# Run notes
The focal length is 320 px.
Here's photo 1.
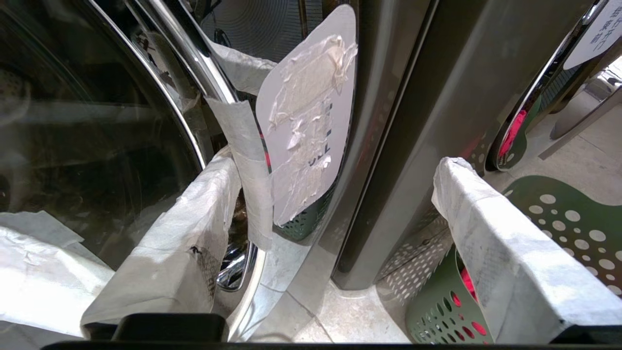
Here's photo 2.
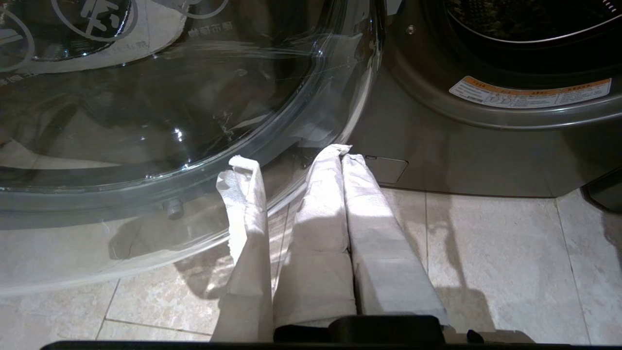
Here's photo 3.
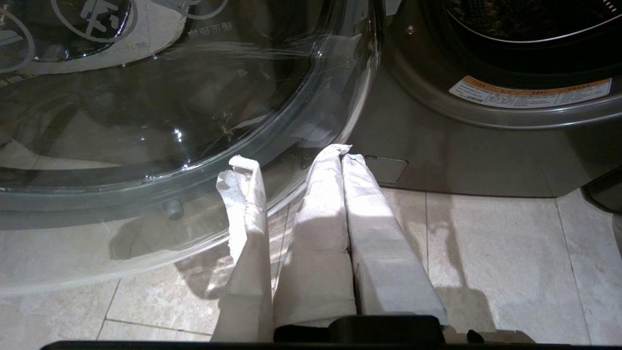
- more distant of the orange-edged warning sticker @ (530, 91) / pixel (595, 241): pixel (595, 241)
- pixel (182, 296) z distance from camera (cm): 68
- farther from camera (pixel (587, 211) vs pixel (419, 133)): pixel (587, 211)
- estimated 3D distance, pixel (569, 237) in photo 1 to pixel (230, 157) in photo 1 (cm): 58
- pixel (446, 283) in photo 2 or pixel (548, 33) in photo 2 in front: pixel (548, 33) in photo 2
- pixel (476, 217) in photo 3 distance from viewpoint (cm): 77
